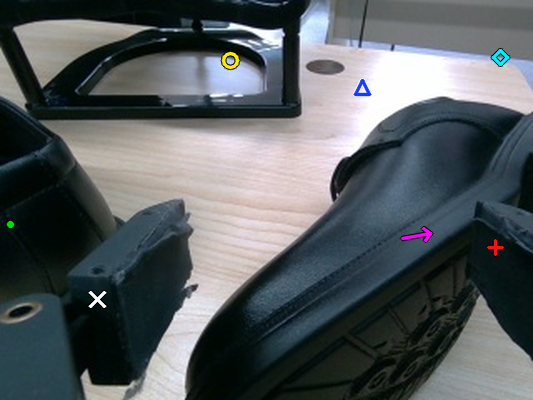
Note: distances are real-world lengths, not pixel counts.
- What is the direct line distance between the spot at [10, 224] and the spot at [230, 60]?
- 15.1 inches
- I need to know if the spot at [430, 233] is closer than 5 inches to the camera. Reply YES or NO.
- YES
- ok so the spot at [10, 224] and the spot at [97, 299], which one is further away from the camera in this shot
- the spot at [10, 224]
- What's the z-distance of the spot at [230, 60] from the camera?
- 18.8 inches
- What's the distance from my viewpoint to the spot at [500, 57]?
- 54.1 inches
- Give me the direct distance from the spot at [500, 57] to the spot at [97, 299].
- 68.4 inches
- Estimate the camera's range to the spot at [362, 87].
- 16.3 inches
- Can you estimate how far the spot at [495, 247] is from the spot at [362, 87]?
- 14.5 inches
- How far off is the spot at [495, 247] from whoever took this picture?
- 3.1 inches
